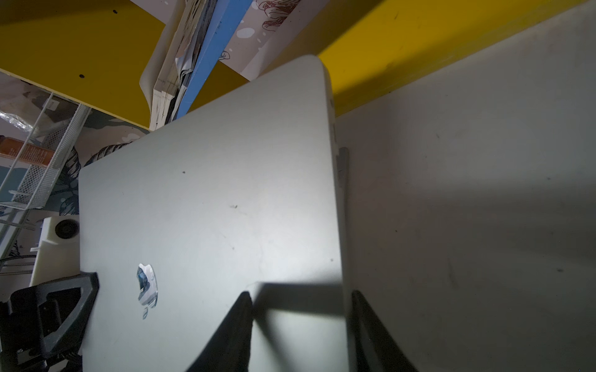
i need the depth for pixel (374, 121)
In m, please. 0.202 m or so.
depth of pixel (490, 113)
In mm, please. Its depth is about 132 mm.
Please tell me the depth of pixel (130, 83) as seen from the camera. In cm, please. Roughly 36.7 cm from the viewpoint.
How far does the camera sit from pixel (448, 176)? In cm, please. 14.0 cm, roughly.
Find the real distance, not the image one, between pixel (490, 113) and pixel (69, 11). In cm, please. Looks like 56.2 cm.
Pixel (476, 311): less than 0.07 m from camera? no
